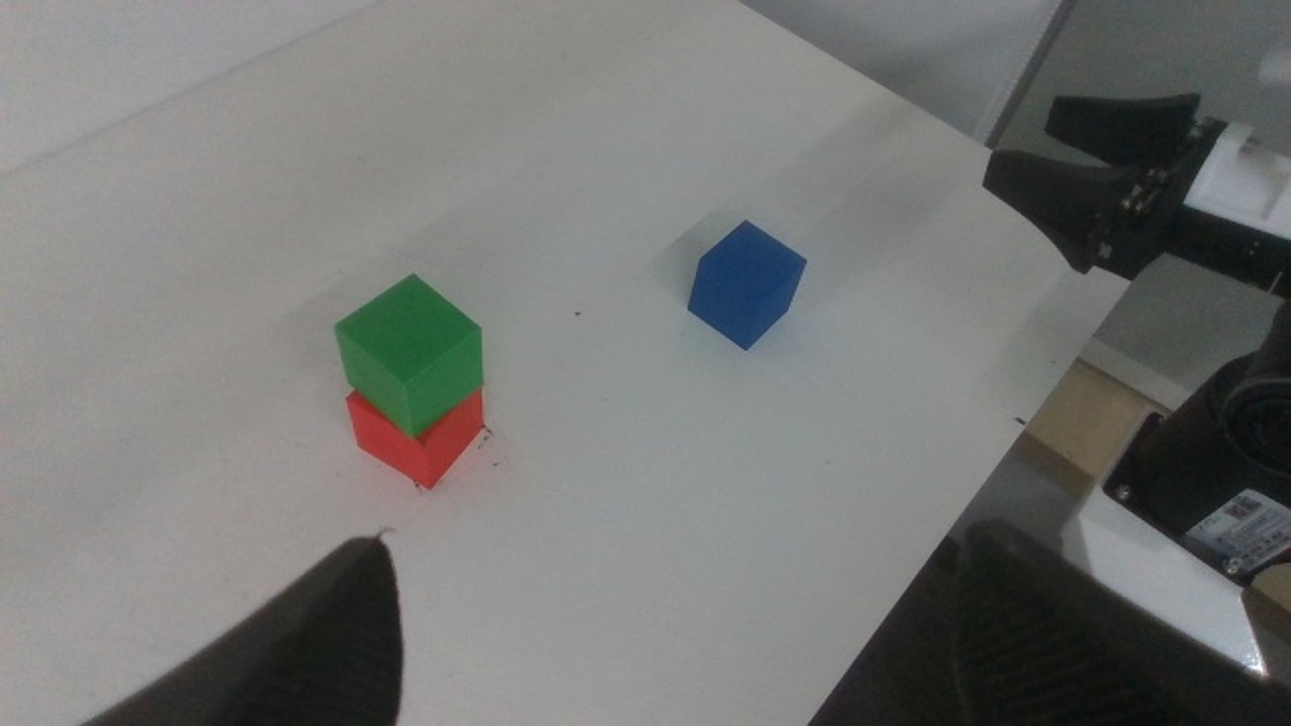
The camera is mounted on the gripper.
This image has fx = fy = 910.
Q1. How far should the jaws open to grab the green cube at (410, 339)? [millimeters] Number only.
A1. 66

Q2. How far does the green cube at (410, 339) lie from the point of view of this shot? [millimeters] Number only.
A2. 431

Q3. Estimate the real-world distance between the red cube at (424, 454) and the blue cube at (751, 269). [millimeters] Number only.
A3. 227

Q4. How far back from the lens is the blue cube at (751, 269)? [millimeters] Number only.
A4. 563

